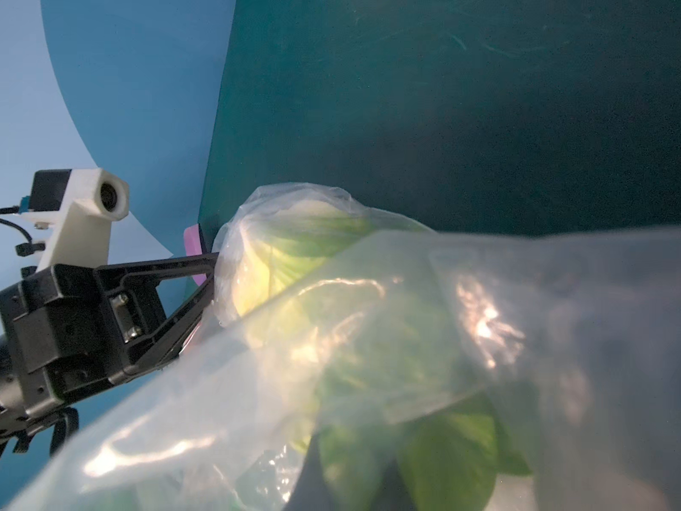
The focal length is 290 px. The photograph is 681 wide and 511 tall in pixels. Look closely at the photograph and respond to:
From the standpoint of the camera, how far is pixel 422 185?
0.537 ft

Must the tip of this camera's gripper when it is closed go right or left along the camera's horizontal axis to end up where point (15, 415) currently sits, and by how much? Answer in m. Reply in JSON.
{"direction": "left", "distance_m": 0.181}

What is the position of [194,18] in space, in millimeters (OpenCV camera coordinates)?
(-208, -313, 385)

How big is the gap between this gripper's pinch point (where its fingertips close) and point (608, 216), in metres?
0.114

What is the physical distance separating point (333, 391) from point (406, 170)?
0.120m

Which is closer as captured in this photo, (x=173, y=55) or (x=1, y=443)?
(x=1, y=443)

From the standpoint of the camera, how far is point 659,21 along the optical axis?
98 mm

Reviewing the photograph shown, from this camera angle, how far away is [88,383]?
0.156 meters

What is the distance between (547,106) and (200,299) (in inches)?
8.11

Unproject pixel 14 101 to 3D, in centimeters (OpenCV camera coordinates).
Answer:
(-39.4, -17.3, 32.7)

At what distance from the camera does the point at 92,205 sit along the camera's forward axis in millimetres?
181

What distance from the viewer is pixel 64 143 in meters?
0.369

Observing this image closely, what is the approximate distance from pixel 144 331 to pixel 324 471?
15.5 cm

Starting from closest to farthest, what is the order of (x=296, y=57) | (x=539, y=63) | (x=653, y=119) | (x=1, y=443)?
(x=653, y=119)
(x=539, y=63)
(x=1, y=443)
(x=296, y=57)

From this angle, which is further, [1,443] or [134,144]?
[134,144]

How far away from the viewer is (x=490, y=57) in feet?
0.451

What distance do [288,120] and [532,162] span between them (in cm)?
21.0

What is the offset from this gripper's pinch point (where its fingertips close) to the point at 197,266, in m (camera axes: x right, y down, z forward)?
(-0.098, -0.040, 0.091)

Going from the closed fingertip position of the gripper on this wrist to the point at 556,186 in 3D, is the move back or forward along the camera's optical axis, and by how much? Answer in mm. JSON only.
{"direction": "forward", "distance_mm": 22}

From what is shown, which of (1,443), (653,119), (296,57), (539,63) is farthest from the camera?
(296,57)

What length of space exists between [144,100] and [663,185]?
0.525 m

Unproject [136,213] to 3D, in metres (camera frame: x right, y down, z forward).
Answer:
(-0.333, -0.064, 0.457)

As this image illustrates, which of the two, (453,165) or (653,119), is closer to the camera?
(653,119)

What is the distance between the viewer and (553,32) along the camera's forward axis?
0.119 meters

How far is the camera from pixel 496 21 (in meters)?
0.136

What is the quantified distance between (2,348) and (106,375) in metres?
0.051

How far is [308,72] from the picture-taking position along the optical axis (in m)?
0.244
